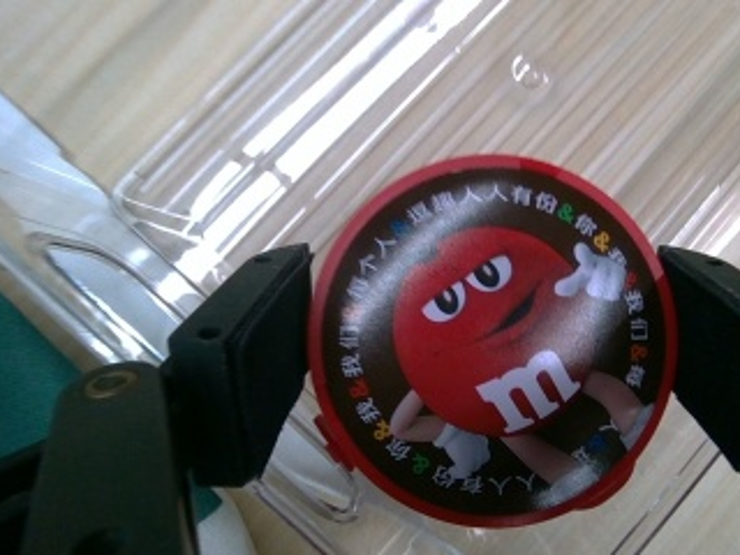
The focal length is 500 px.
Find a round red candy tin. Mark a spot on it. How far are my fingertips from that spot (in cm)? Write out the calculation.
Where the fingertips would meet: pixel (491, 286), depth: about 11.2 cm
Round red candy tin: pixel (491, 313), depth: about 7.3 cm
Ahead = object depth - fingertip depth = 7.3 - 11.2 = -3.9 cm
Right of the fingertips: about -0.3 cm
Down from the fingertips: about 0.3 cm
Straight-line distance = sqrt(ahead^2 + right^2 + down^2) = sqrt((-3.9)^2 + (-0.3)^2 + 0.3^2) = 3.9 cm
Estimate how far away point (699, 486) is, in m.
0.166
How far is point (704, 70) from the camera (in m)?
0.179
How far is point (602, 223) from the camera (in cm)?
7.5
